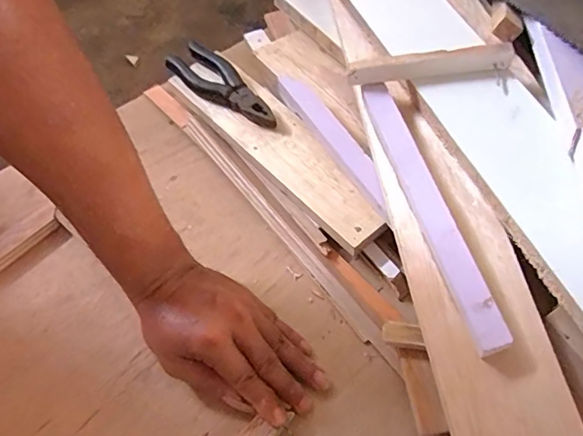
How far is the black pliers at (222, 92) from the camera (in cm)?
49.7
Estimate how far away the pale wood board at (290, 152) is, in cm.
47.9
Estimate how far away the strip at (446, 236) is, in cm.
37.1
